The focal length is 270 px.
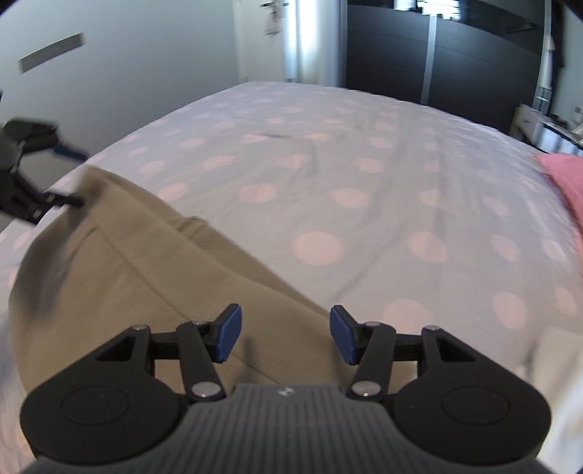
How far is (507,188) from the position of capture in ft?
1.790

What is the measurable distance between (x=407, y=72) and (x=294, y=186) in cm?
187.0

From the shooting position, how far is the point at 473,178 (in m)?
0.566

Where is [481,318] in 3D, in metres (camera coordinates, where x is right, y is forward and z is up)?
(0.276, 0.307, -0.106)

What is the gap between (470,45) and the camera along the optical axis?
1.207 meters

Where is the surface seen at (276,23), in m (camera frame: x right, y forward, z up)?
(-0.079, 1.475, 1.576)

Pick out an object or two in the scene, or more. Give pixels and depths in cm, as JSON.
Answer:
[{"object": "dotted bed", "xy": [328, 190], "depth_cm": 52.2}]

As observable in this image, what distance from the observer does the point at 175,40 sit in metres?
1.496

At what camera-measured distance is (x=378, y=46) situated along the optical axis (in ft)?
5.328

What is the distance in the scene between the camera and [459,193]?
52.0 cm

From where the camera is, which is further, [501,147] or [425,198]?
[501,147]

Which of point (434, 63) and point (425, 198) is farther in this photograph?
point (434, 63)

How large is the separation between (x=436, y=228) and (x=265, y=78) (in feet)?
7.052

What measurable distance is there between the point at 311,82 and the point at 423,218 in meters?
2.077

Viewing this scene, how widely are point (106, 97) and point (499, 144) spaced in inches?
83.97

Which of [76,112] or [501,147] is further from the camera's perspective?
[76,112]

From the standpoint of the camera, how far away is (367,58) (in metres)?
1.733

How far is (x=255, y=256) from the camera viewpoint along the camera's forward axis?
40.3 centimetres
